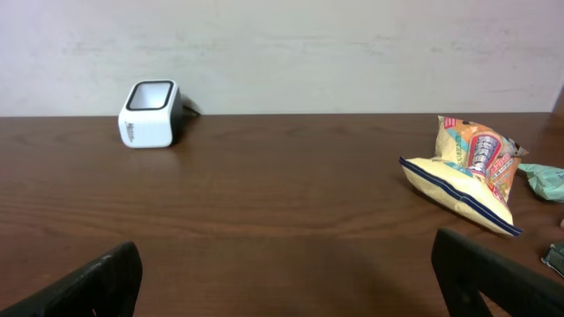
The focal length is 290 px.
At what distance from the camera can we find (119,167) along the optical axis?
0.448 meters

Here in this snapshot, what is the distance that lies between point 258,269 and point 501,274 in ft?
0.804

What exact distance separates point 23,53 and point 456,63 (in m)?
0.830

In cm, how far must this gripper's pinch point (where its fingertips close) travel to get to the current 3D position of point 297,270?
20.5

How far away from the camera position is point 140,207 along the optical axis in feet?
1.205

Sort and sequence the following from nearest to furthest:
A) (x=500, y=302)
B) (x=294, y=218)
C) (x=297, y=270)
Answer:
(x=500, y=302), (x=297, y=270), (x=294, y=218)

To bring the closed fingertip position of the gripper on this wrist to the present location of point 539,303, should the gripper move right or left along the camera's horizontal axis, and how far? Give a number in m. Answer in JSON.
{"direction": "right", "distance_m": 0.054}

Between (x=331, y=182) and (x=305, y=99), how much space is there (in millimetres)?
238

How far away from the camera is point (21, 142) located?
20.73 inches

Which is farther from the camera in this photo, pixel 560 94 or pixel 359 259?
pixel 560 94

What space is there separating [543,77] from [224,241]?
0.681m

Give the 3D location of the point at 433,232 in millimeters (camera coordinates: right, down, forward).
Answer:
(175, 85, 323)

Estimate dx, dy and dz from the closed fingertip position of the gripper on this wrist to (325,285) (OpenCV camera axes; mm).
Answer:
(44, 86, 174)

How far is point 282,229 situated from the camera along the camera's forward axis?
1.087 feet

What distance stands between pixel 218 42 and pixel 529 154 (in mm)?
558

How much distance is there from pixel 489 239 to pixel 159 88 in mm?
522

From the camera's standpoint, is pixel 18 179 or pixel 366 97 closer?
pixel 18 179

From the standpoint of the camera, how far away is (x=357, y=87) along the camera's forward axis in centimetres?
57.4

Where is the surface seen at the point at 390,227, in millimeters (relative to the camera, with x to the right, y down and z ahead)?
(129, 81, 330)

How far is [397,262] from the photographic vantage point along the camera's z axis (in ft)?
0.948

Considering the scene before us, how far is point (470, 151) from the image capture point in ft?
1.245

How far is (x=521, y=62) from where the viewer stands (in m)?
0.546

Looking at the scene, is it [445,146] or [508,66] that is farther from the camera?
[508,66]

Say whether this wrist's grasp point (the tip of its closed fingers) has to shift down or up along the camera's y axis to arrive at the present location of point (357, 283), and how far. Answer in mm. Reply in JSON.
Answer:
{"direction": "down", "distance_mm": 85}

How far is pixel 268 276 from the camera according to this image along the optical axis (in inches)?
10.94

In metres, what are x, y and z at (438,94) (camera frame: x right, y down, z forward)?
(0.325, -0.128, 0.582)

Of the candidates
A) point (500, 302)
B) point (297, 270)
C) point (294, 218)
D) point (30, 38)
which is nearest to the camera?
point (500, 302)
